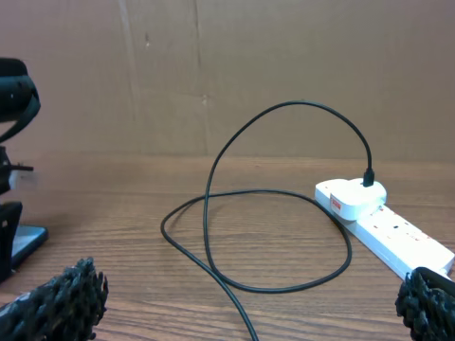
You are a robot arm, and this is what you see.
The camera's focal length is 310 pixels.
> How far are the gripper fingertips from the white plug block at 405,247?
29.6 centimeters
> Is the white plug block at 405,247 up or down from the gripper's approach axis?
down
